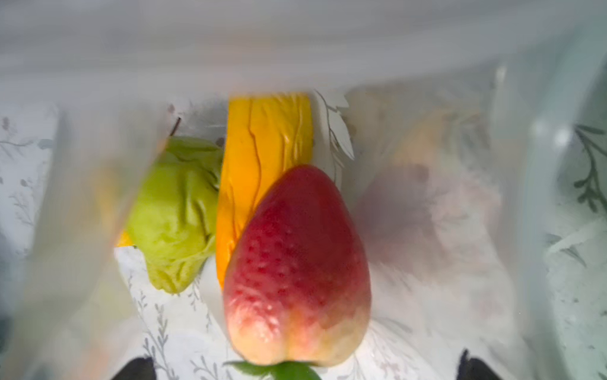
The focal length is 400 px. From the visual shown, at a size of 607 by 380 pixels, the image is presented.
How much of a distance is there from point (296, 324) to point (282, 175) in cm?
6.3

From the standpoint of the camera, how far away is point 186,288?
253 mm

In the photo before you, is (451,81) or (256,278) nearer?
(256,278)

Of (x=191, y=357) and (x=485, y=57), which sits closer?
(x=485, y=57)

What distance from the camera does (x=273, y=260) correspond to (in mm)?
144

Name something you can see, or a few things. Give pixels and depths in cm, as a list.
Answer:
- strawberry [298,266]: 14.4 cm

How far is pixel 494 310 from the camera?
0.613 ft

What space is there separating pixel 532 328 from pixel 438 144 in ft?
0.28

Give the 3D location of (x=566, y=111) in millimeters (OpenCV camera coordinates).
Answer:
(114, -32, 169)

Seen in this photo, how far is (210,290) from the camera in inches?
10.33

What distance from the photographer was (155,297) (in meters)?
0.29

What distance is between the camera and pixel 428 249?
19.9 cm

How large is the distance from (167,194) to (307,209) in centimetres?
8.5

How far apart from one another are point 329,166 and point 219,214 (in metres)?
0.07

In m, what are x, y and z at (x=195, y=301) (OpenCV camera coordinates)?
(-0.071, 0.067, 0.269)

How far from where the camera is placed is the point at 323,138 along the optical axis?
0.732 feet

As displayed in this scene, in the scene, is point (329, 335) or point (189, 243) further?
point (189, 243)

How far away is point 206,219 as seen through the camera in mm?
211
